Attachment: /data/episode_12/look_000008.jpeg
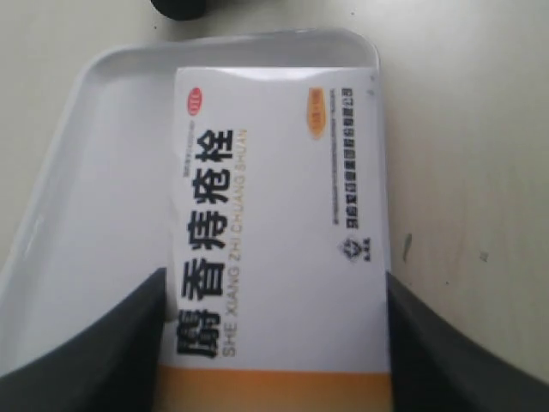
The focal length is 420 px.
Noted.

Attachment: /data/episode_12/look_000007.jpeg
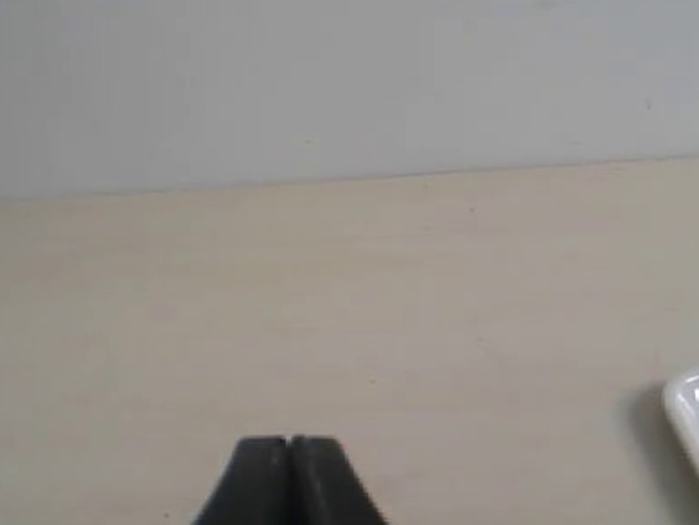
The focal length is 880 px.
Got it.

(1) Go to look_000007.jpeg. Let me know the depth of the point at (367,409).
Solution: 44.5 cm.
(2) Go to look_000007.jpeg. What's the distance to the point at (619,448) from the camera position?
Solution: 41.3 cm.
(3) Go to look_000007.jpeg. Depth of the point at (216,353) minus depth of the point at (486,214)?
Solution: -13.1 cm.
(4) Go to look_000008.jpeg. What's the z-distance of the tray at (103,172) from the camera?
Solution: 25.3 cm.
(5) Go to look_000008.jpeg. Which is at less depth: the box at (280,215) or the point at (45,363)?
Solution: The point at (45,363).
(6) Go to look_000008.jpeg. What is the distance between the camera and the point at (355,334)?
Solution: 9.3 cm.
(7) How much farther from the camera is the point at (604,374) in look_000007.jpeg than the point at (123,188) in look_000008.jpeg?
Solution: 21.6 cm.
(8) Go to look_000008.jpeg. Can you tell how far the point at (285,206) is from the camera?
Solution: 10.2 cm.
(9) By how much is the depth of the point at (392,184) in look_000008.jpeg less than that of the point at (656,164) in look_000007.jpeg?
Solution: 47.1 cm.
